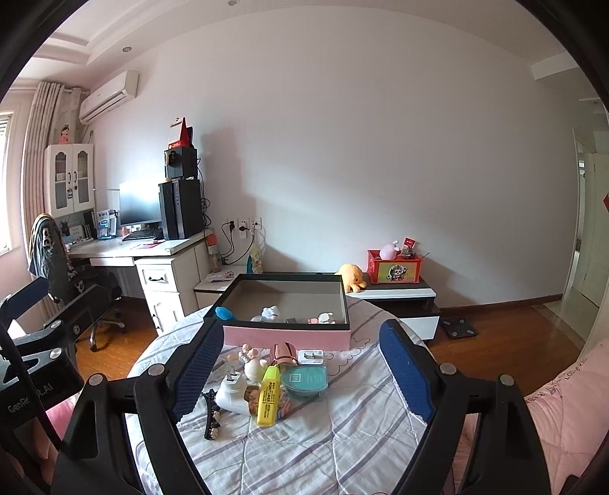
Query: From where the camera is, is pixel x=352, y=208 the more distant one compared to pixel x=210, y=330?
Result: Yes.
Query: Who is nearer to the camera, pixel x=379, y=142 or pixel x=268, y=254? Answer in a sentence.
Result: The closer one is pixel x=379, y=142.
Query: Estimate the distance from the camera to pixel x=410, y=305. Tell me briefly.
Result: Depth: 1.30 m.
